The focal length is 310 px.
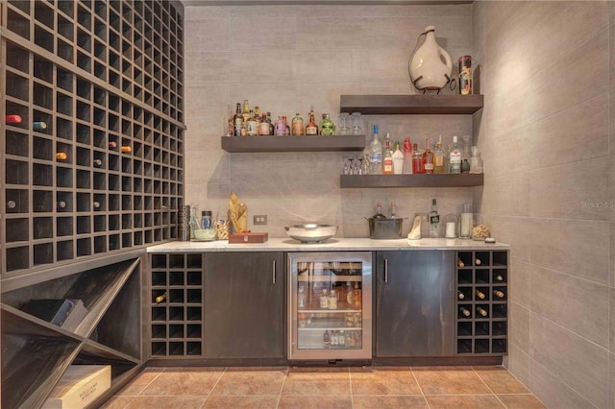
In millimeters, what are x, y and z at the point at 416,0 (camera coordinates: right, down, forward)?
(935, -1750, 2693)

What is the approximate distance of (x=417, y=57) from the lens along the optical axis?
2.62m

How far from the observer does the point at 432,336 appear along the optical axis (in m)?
2.17

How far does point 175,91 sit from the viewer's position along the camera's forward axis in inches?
104

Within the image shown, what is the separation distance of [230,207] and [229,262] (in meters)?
0.61

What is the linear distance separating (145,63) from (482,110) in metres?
2.62

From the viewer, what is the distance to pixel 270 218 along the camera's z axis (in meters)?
2.77

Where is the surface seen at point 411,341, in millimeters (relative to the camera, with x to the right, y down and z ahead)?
(719, 944, 2166)

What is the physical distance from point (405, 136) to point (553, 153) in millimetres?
1198

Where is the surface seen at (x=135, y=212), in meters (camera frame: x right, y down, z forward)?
(-1.14, 0.05, 2.10)

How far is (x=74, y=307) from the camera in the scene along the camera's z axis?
1632 millimetres

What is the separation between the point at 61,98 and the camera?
158cm

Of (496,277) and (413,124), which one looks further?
(413,124)

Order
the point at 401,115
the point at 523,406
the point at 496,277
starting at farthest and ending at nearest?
1. the point at 401,115
2. the point at 496,277
3. the point at 523,406

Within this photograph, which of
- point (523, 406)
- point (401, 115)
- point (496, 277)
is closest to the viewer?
point (523, 406)

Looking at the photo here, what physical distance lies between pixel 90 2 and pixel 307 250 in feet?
6.25

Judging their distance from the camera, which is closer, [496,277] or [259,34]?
[496,277]

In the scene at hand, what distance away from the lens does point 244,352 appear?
7.10 ft

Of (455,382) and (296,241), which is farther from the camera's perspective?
(296,241)

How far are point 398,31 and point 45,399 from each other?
340cm

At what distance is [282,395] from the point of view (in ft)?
6.23

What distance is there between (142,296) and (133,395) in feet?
1.91

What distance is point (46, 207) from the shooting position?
146 centimetres
